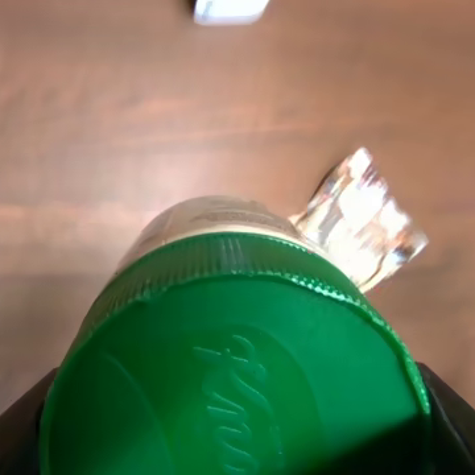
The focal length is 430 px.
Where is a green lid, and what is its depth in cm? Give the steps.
Pixel: (239, 368)
Opposite edges: (67, 354), (407, 354)
Size in the image = 407 - 67 = 340 px
Physical size: about 5.5 cm
Distance = focal length * physical size / size in the image = 430 * 5.5 / 340 = 7.0 cm
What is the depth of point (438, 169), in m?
0.59
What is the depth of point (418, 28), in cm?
59.7
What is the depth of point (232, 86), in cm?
50.4
